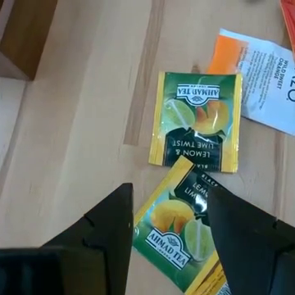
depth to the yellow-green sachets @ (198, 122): 0.202 m
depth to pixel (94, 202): 0.202 m
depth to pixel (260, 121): 0.202 m
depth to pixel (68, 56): 0.231 m
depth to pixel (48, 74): 0.229 m
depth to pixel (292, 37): 0.210 m
